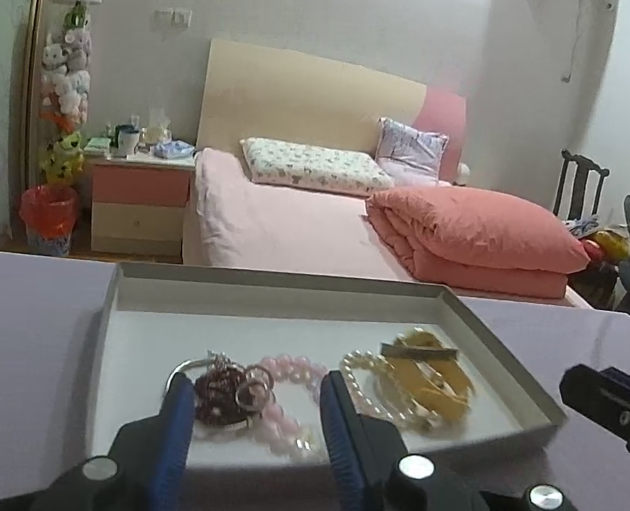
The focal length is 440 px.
Where in the image can you see a red bin?
(50, 218)
Where in the image do you see a nightstand, and how far from the camera (in meters)?
(136, 196), 1.81 m
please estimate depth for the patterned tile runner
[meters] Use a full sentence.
I don't see a patterned tile runner.
